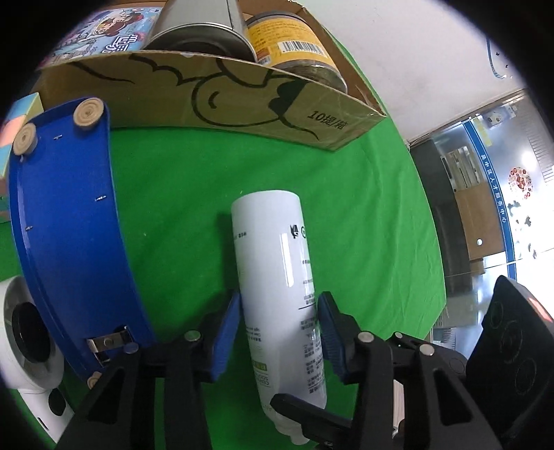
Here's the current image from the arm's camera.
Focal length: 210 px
If I'm looking through this camera, how far away is the white bottle at x=277, y=277? I need it in cm.
=> 10.9
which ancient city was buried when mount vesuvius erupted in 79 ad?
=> pompeii was buried by that eruption, along with nearby herculaneum.
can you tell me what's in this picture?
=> a wrist camera view of a green surface with a white bottle between black gripper fingers, a curved blue piece to the left and a cardboard box of cans at the top.
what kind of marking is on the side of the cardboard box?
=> it has black cartoon-like line drawings printed on it, plus a bit of small text.
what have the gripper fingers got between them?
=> they're around a white plastic bottle with small print on it.
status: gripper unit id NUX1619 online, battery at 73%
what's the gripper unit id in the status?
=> it's NUX1619
